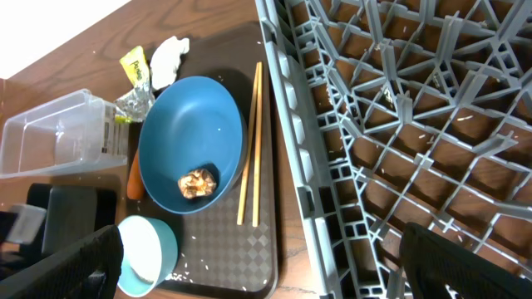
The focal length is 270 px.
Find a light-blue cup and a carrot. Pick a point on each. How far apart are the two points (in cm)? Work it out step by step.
Light-blue cup: pixel (146, 233), depth ≈ 44.0 cm
Carrot: pixel (135, 186), depth ≈ 47.1 cm
Difference in the image plane ≈ 8.0 cm
Depth difference = 47.1 - 44.0 = 3.1 cm
Straight-line distance = √(difference in the image plane² + depth difference²) = √(8.0² + 3.1²) = 8.6 cm
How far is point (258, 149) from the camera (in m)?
0.385
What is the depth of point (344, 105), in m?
0.332
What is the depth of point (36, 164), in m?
0.628
